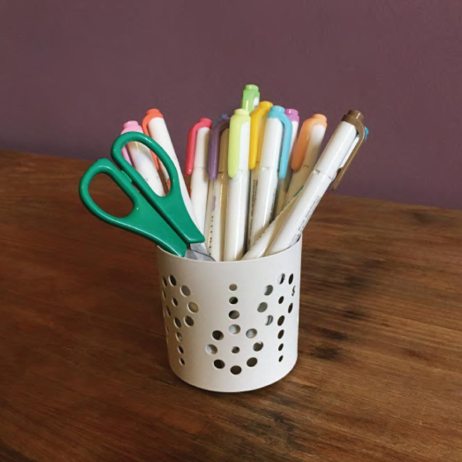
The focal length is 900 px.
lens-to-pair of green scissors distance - 0.538 m.
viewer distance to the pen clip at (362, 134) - 0.549 m.
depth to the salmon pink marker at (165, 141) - 0.582 m.
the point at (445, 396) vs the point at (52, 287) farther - The point at (52, 287).
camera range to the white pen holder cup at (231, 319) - 0.548 m.
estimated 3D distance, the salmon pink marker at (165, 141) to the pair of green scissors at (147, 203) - 0.060 m.
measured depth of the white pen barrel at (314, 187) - 0.546 m.
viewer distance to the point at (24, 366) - 0.605 m.
